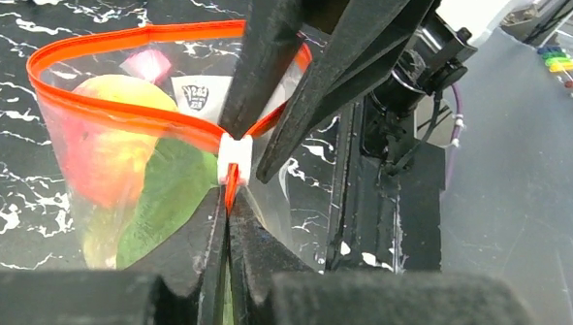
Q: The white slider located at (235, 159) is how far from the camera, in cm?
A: ~13 cm
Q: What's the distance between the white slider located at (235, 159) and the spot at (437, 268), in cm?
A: ~42 cm
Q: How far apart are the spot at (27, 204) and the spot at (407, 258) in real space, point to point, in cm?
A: ~40 cm
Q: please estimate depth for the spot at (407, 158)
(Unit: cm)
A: ~53 cm
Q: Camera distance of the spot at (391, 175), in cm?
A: ~53 cm
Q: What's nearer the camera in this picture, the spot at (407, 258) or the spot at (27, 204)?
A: The spot at (27, 204)
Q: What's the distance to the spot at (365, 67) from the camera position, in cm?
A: ~14 cm
